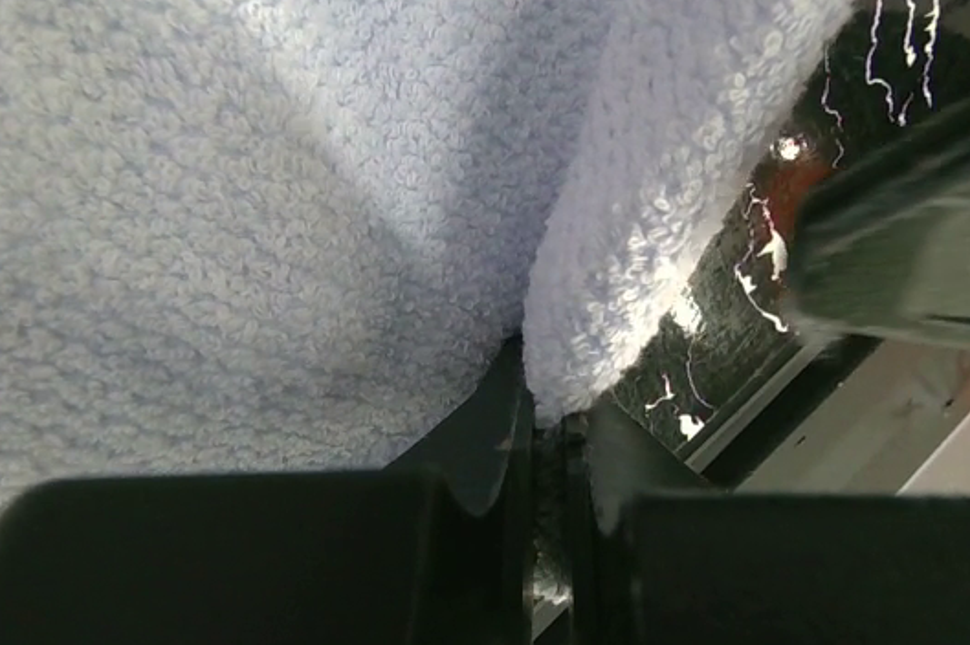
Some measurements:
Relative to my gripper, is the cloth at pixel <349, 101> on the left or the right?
Left
